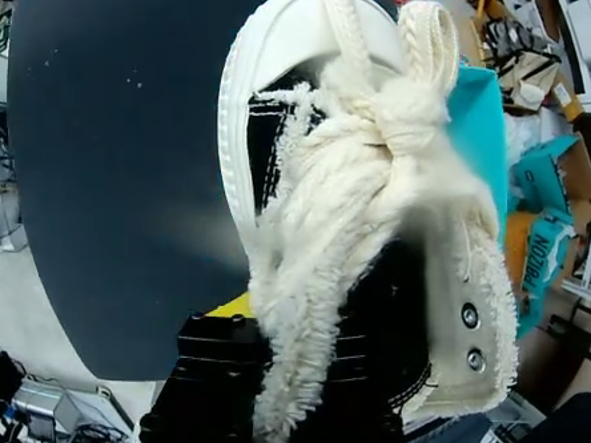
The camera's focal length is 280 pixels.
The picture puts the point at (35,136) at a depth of 10.7 in.
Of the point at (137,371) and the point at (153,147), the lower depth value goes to the point at (153,147).
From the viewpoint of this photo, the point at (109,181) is 12.6 in away.
